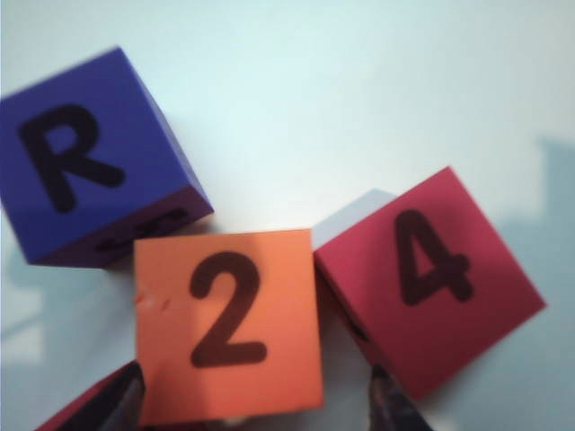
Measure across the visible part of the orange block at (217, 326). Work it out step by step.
Physical size ≈ 5.0 cm
Opposite edges: (137, 332), (316, 320)
Apparent size = √((316 − 137)² + (332 − 320)²) = 179 px
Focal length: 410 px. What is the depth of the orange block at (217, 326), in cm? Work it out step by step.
Distance = focal length × physical size ÷ apparent size = 410 × 5.0 ÷ 179 = 11.5 cm
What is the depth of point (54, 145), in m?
0.120
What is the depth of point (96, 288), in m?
0.162
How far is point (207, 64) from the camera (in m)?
0.180
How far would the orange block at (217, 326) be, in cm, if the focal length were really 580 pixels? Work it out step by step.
Distance = focal length × physical size ÷ apparent size = 580 × 5.0 ÷ 179 = 16.2 cm
